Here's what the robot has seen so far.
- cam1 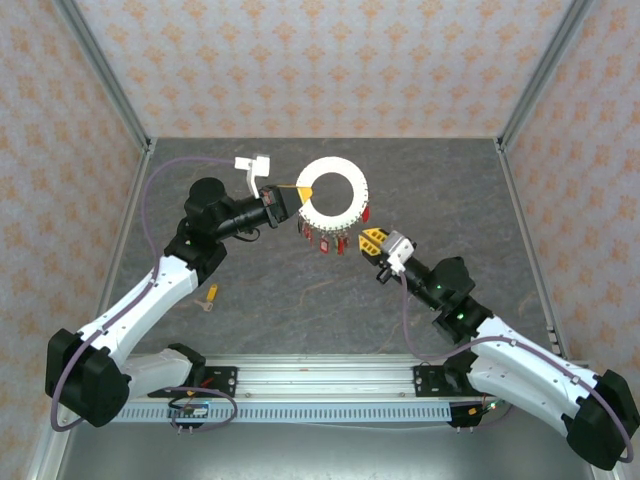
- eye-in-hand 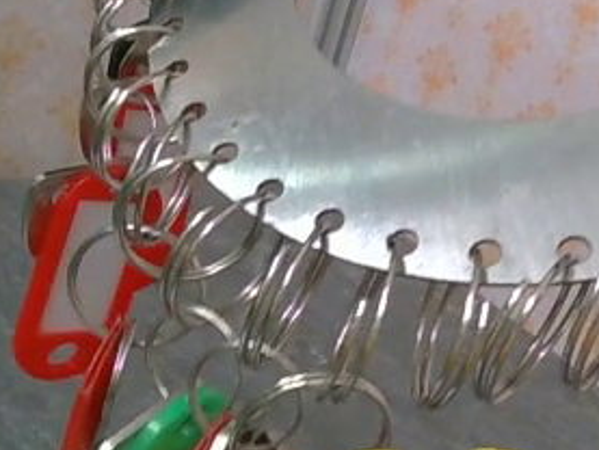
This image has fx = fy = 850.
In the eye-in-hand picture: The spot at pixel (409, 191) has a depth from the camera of 11.9 cm.
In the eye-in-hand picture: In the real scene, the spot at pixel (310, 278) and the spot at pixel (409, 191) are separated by 1.9 cm, point to point.
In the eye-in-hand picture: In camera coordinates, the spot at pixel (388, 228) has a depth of 11.7 cm.
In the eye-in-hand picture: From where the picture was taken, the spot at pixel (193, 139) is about 13.7 cm away.
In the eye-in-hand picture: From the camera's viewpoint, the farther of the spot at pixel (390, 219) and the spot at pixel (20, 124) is the spot at pixel (20, 124).
